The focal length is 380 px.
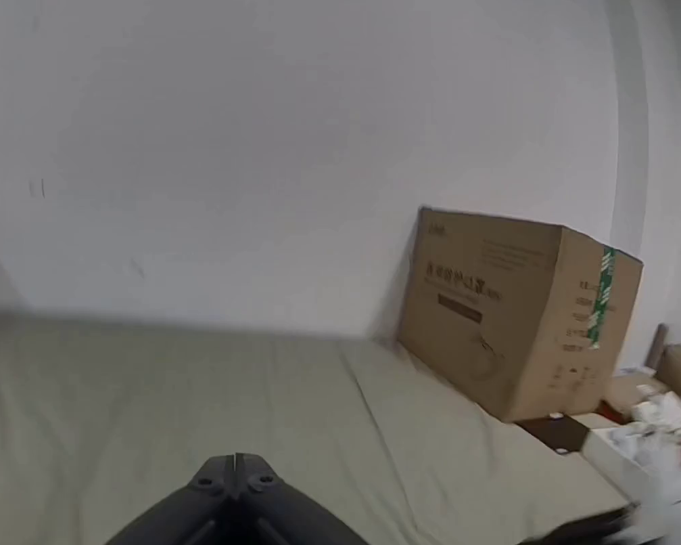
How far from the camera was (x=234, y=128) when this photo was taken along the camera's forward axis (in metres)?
1.060

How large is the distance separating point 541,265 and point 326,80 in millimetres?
820

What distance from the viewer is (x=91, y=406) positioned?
0.544m

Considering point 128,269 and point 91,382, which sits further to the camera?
point 128,269

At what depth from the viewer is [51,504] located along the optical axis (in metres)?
0.311

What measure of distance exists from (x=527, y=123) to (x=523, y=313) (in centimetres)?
99.8

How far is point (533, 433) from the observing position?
0.863 m

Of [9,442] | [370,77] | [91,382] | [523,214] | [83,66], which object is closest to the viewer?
[9,442]

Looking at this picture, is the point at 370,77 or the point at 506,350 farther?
the point at 370,77

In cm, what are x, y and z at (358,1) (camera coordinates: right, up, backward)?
(12.2, 92.7, -113.9)

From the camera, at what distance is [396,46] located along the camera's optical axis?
1.220 m

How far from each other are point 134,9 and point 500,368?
4.726ft

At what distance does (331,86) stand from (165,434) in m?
1.089

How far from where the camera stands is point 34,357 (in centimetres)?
63.8

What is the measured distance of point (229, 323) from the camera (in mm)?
1163

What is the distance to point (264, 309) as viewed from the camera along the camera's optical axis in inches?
47.31

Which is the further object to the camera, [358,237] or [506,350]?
[358,237]

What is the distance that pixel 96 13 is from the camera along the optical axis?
2.692ft

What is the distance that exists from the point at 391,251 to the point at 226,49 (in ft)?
2.777

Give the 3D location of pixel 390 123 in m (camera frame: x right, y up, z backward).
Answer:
(0.188, 0.498, -1.259)

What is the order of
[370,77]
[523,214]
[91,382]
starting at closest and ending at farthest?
[91,382]
[370,77]
[523,214]

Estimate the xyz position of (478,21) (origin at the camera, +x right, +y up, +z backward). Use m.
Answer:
(0.628, 1.004, -1.337)

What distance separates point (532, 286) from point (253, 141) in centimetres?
85.9
